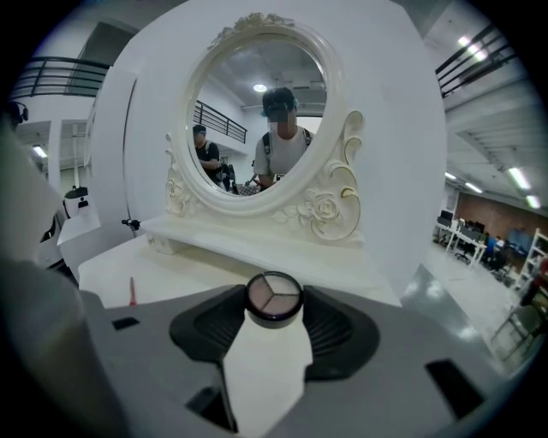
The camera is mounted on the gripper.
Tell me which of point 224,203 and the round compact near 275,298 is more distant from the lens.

Point 224,203 is farther.

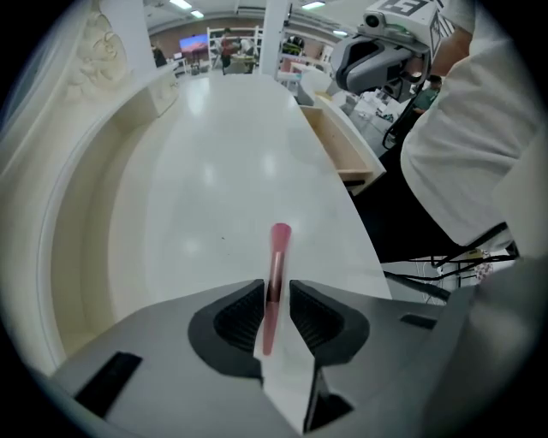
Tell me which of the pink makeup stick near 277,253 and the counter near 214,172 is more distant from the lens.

The counter is farther.

